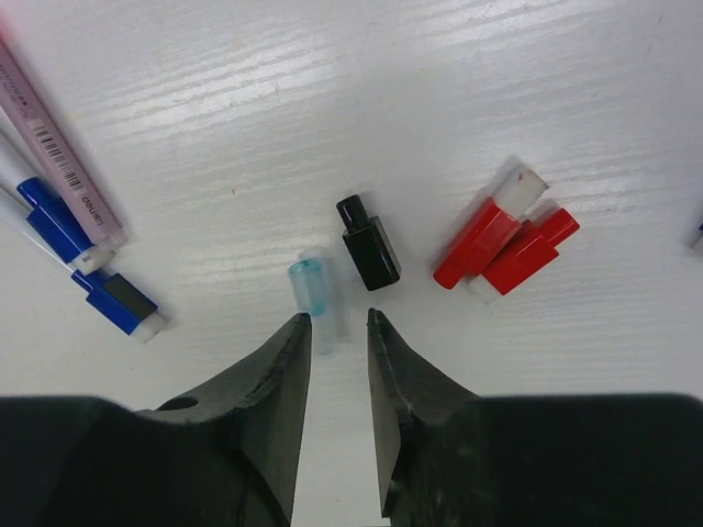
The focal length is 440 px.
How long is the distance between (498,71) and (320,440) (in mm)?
168

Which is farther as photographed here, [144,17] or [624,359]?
[624,359]

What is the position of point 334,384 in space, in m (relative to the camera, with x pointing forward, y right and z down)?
(0.188, -0.008, 0.051)

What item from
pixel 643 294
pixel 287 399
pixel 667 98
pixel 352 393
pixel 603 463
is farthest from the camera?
pixel 352 393

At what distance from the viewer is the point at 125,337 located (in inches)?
7.59

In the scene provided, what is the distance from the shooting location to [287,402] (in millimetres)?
94

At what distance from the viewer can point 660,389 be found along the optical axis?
0.551 feet

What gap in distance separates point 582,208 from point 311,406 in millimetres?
136

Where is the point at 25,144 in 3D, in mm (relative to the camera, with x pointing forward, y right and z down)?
(162, -124, -46)

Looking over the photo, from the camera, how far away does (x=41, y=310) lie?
19.3 cm

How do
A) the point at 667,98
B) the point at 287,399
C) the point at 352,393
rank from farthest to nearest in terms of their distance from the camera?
the point at 352,393 > the point at 667,98 > the point at 287,399

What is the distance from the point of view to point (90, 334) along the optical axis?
19.5 centimetres

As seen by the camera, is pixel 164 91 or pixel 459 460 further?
pixel 164 91

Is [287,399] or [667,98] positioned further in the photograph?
[667,98]

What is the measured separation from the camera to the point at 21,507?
0.098ft

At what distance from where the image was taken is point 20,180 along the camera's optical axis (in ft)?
0.539

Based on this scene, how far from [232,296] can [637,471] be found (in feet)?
0.532

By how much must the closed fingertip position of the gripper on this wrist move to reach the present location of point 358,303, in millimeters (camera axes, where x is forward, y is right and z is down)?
(22, 7, -5)

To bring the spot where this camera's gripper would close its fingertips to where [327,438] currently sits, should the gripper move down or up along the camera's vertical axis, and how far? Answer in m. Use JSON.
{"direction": "down", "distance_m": 0.060}

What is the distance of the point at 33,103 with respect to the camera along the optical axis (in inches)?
5.96

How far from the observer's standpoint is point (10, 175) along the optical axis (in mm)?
165

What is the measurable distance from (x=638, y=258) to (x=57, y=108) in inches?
8.42

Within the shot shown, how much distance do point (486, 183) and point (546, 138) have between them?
2.3 cm

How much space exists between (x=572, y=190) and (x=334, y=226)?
3.24 inches

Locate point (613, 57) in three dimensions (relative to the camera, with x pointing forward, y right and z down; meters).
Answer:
(0.128, 0.077, -0.062)

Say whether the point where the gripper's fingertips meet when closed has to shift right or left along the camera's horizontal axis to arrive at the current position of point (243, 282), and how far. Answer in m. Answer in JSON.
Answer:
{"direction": "left", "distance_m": 0.039}

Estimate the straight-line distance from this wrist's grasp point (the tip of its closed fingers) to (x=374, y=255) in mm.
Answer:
26
